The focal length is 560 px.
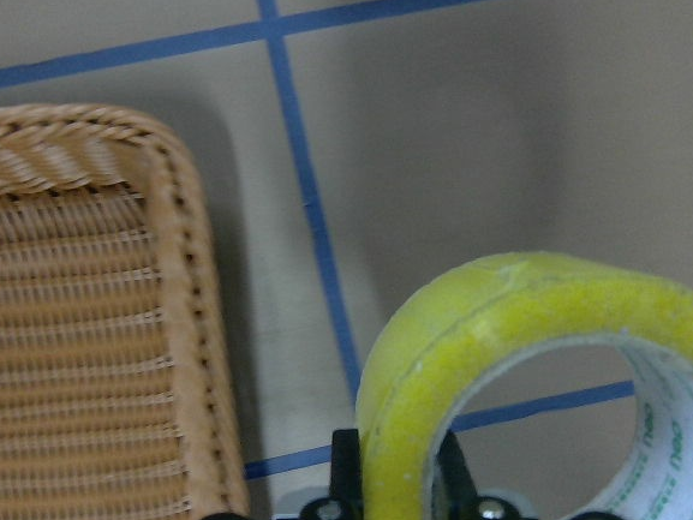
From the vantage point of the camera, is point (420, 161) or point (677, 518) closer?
point (677, 518)

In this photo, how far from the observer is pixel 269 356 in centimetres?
31.4

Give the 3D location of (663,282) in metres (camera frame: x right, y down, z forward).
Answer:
(0.067, 0.005, 0.117)

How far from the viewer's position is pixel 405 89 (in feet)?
1.00

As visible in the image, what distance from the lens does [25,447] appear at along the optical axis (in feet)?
0.99

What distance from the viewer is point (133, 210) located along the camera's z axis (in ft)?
0.96

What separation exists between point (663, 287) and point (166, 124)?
0.26 m

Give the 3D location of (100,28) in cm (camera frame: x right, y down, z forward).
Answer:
(-12.9, -12.1, 29.2)

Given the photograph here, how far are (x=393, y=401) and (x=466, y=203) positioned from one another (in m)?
0.20

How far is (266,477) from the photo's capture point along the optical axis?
32.1 centimetres

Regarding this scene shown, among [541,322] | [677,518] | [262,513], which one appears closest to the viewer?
[541,322]

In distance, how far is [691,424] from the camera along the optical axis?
0.462 ft

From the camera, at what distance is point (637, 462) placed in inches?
6.49

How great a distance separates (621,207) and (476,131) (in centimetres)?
9.5

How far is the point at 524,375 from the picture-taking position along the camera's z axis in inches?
12.77

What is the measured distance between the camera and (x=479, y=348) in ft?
0.39

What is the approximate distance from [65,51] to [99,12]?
0.03 m

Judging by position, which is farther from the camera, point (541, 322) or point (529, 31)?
point (529, 31)

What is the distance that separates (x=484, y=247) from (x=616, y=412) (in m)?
0.13

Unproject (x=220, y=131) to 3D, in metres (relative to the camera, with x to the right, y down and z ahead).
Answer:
(-0.068, -0.069, 0.301)

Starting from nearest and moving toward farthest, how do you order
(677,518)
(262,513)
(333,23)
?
(677,518)
(333,23)
(262,513)

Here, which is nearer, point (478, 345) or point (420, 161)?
point (478, 345)

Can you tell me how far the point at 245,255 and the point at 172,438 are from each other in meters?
0.11
